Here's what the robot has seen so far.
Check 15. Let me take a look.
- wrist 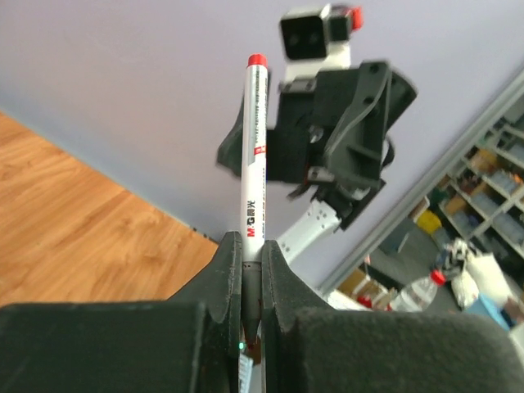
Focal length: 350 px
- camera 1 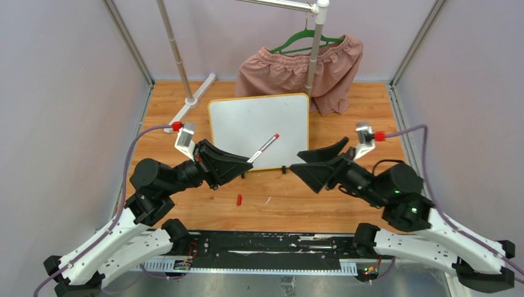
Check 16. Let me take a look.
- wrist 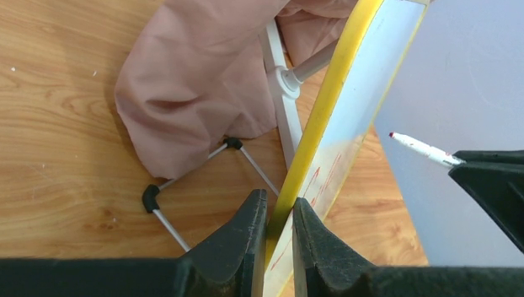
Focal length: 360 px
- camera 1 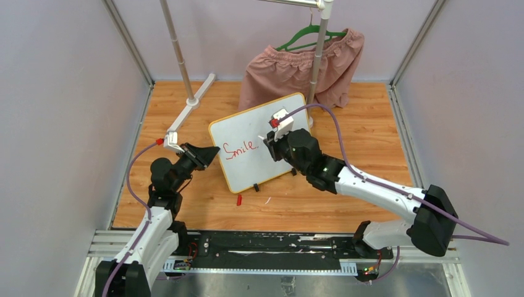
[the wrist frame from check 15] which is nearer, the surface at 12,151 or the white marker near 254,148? The white marker near 254,148.
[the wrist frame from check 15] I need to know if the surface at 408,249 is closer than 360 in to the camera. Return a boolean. True
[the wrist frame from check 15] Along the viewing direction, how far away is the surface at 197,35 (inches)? 28.9 in.
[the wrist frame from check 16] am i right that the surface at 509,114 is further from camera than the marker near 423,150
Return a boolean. True
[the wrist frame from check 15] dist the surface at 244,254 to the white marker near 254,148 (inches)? 1.9 in.
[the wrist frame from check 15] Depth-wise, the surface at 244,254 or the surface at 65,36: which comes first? The surface at 244,254.
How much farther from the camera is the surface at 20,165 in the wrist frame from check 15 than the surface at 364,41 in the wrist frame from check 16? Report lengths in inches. 22.0 in.
